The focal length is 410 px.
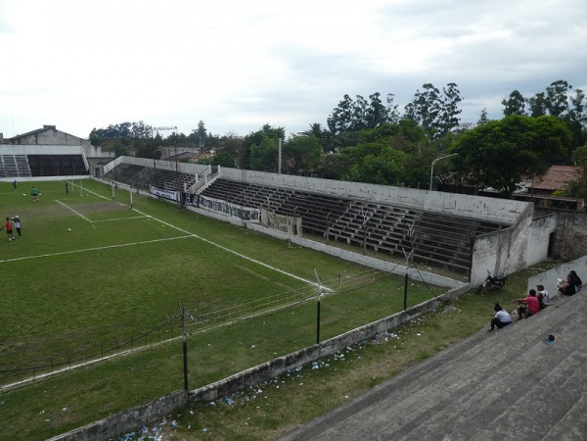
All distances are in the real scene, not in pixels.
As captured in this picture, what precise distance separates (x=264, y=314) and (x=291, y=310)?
95cm

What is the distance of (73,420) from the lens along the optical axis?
8.43 meters

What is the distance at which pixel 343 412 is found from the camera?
29.1 feet

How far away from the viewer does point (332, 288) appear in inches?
653

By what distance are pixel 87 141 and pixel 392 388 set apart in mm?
72525

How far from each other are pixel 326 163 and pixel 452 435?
136ft

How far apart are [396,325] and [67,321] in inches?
415

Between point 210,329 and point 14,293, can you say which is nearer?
point 210,329

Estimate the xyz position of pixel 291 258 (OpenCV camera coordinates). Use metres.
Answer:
(-0.13, 1.93, 21.23)

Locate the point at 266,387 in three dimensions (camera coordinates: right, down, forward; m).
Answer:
(-0.63, 3.93, 9.77)

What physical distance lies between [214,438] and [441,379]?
15.7ft

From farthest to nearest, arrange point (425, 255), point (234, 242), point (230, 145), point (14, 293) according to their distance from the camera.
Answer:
point (230, 145) → point (234, 242) → point (425, 255) → point (14, 293)

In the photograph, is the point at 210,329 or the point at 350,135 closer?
the point at 210,329

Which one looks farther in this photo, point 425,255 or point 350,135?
point 350,135

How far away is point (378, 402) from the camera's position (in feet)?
28.3

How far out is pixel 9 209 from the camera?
34.2 m

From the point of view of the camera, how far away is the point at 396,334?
12.7 m

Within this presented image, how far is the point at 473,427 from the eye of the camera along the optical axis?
6855mm

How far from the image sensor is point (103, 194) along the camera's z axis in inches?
1741

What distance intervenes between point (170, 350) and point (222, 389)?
2.81 metres

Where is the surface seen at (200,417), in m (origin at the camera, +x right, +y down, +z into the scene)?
(-1.92, 4.06, 8.54)

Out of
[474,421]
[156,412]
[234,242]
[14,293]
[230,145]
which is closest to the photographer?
[474,421]

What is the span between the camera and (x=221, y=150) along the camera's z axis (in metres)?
66.4
